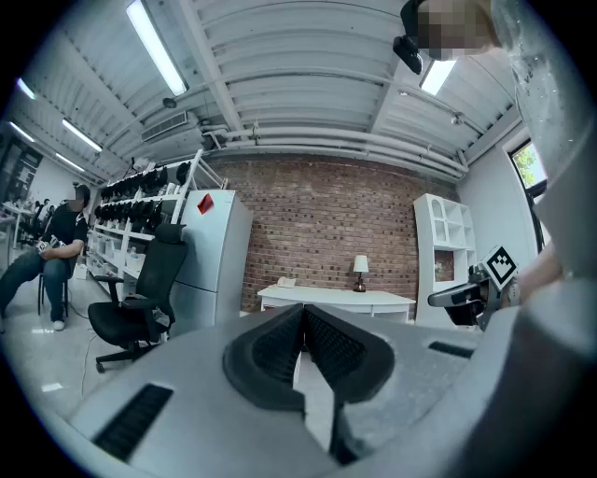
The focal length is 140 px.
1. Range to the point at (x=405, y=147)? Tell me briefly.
The point at (x=405, y=147) is at a depth of 1.39 m.
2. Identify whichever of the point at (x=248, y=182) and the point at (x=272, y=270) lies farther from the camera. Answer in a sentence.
Comparing how far the point at (x=248, y=182) and the point at (x=272, y=270) are from the camera, the farther is the point at (x=248, y=182).
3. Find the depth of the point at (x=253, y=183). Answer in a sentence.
From the look of it, the point at (x=253, y=183) is 1.78 m from the camera.
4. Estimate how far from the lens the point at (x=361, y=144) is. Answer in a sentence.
The z-distance from the camera to the point at (x=361, y=144) is 1.55 m.
